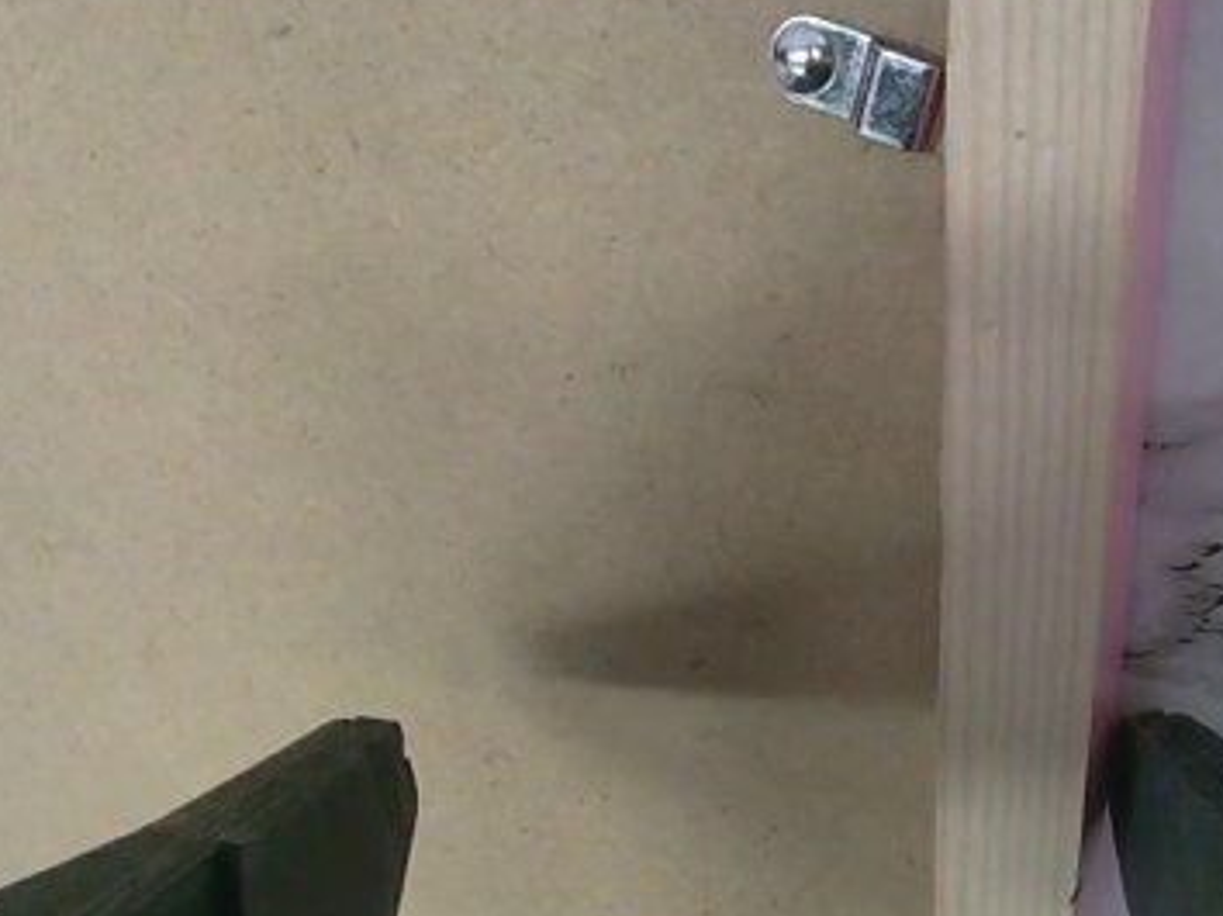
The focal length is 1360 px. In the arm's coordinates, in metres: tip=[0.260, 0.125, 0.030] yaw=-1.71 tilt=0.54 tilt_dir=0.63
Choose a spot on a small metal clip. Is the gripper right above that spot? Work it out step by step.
Small metal clip: at (830, 67)
Where the gripper would land: (812, 676)
Offset right in the image ≈ 0.003 m
Offset up in the image ≈ 0.069 m
Image right, in the arm's axes = (cos(yaw), sin(yaw)) = (cos(-1.71), sin(-1.71)) = (-0.139, -0.990)
Image up, in the arm's axes = (-sin(yaw), cos(yaw)) = (0.990, -0.139)
Move = offset right · image right + offset up · image up = 0.003 · (-0.139, -0.990) + 0.069 · (0.990, -0.139) = (0.068, -0.013) m
New position = tip + move = (0.260, 0.125) + (0.068, -0.013) = (0.328, 0.112) m
Length of the move = √(0.068² + (-0.013)²) = 0.069 m
Lined up (within 0.02 m)? 0.069 ≥ 0.02, so no
